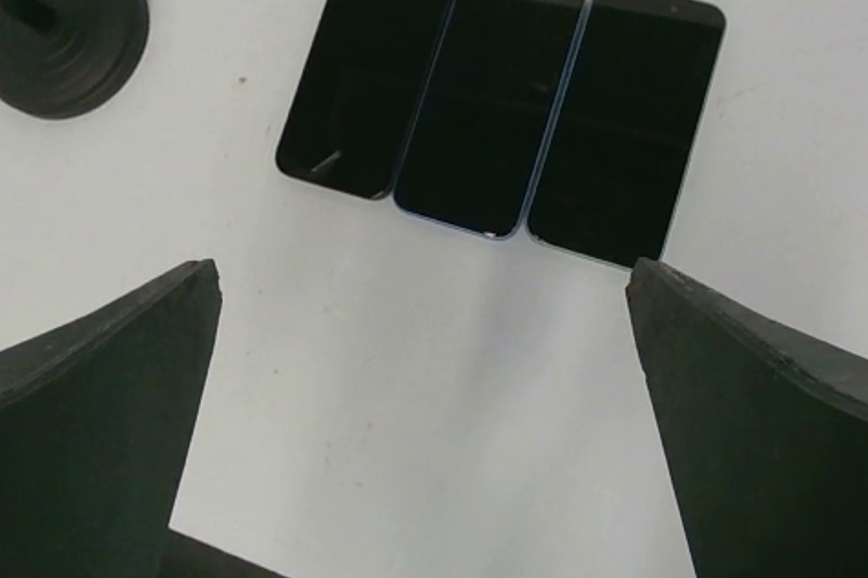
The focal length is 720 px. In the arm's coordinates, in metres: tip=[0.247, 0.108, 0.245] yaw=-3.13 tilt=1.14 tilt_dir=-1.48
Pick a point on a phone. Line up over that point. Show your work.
Phone: pixel (475, 150)
Where the gripper would land: (507, 332)
Gap right in the image ≈ -0.014 m
Gap up in the image ≈ 0.096 m
Image right, in the arm's axes = (cos(yaw), sin(yaw)) = (cos(-3.13), sin(-3.13)) = (-1.000, -0.012)
Image up, in the arm's axes = (-sin(yaw), cos(yaw)) = (0.012, -1.000)
Move = gap right · image right + gap up · image up = -0.014 · (-1.000, -0.012) + 0.096 · (0.012, -1.000) = (0.015, -0.096) m
Target = tip + move = (0.247, 0.108) + (0.015, -0.096) = (0.262, 0.012) m
Distance to move = √(0.015² + (-0.096)²) = 0.097 m
Lined up already (within 0.02 m)? 0.097 ≥ 0.02, so no
